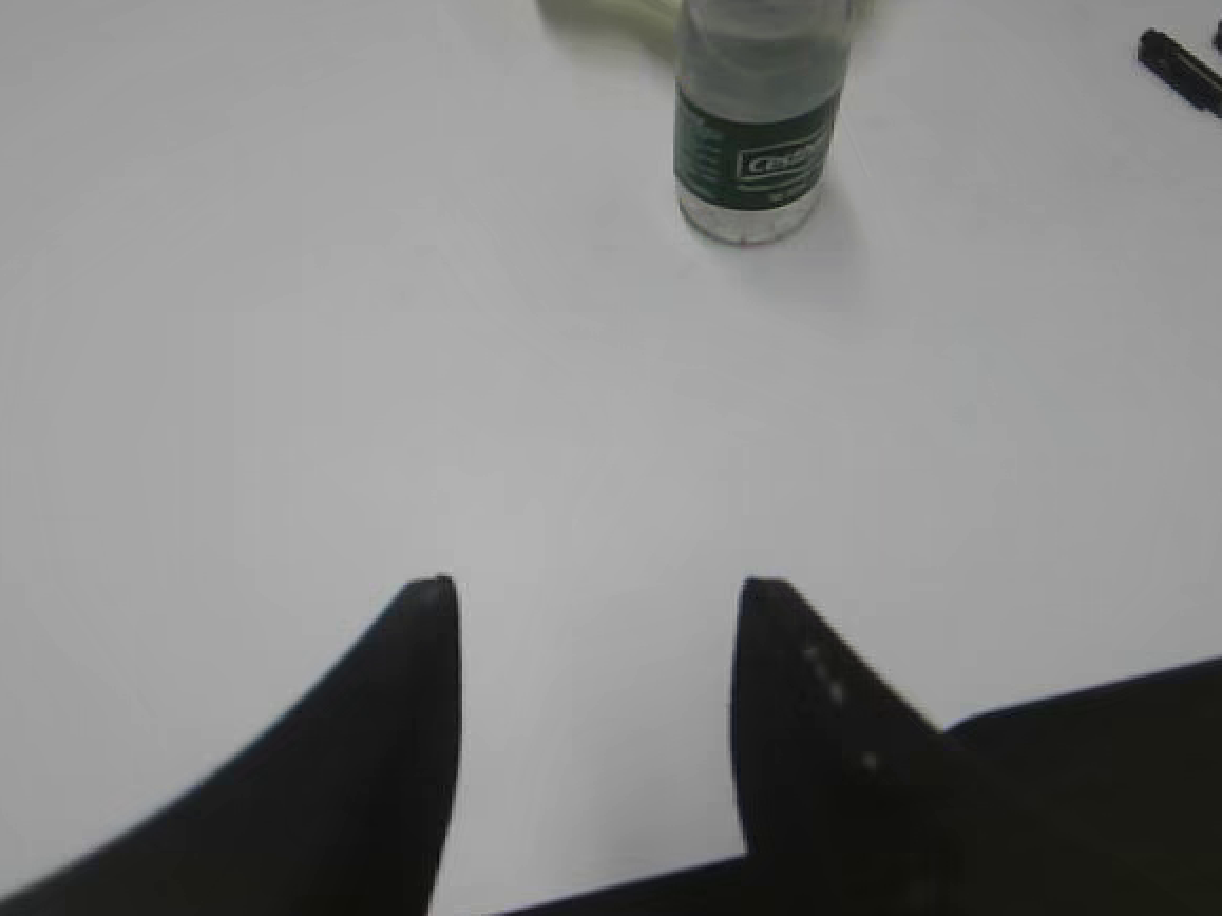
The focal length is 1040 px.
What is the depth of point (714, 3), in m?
0.341
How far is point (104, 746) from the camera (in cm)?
35.2
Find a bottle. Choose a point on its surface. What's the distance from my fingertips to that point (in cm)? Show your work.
Where the fingertips would meet: at (595, 682), depth ≈ 12.0 cm
Bottle: at (762, 32), depth ≈ 34.2 cm
Ahead = object depth - fingertip depth = 34.2 - 12.0 = 22.2 cm
Right of the fingertips ≈ 6.0 cm
Down from the fingertips ≈ -14.8 cm
Total distance = sqrt(ahead^2 + right^2 + down^2) = sqrt(22.2^2 + 6.0^2 + (-14.8)^2) = 27.3 cm
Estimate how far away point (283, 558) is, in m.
0.381
